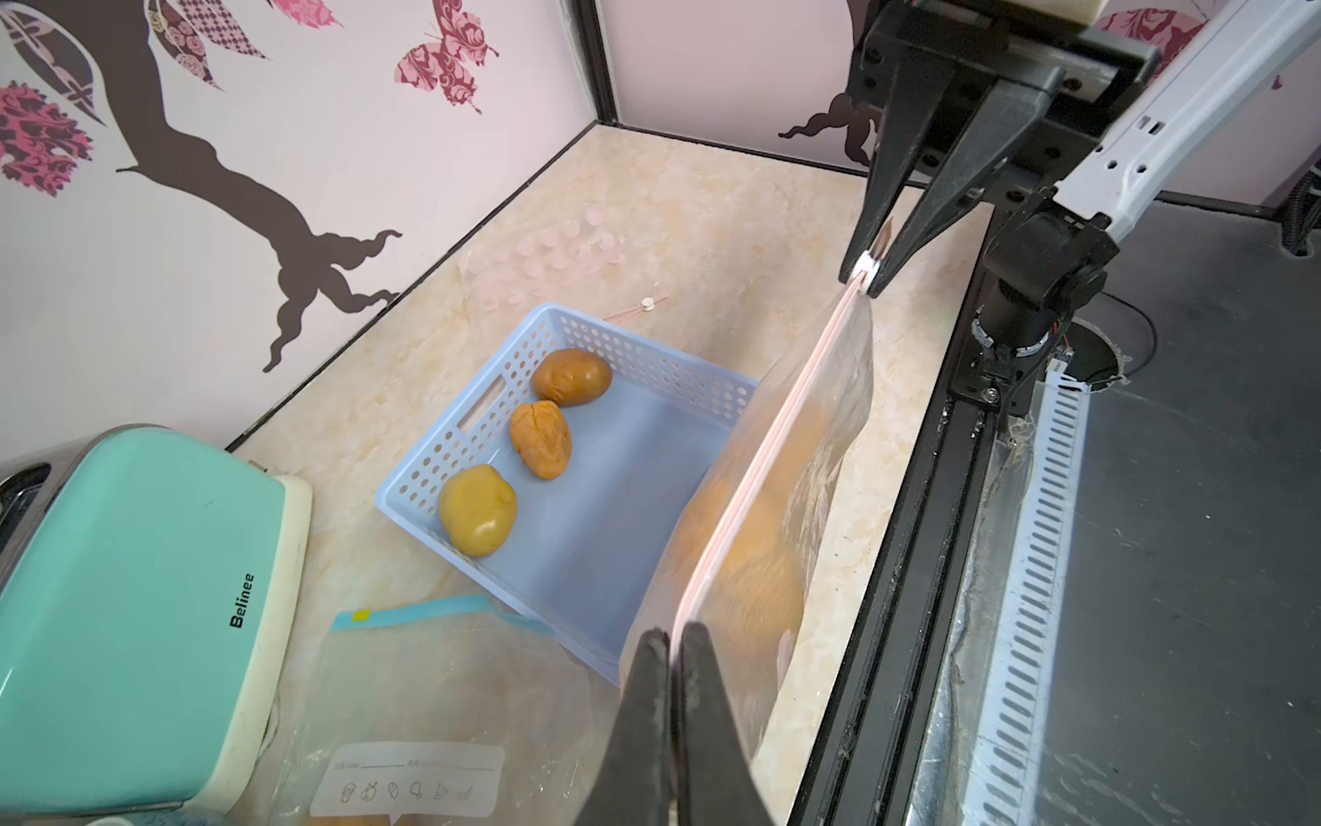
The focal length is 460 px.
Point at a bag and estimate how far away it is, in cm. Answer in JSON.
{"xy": [488, 749], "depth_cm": 34.1}
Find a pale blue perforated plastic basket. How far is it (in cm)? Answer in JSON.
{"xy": [571, 569], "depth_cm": 43.1}
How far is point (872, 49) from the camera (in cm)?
19.2
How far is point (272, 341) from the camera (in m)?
0.602
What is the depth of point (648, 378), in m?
0.510
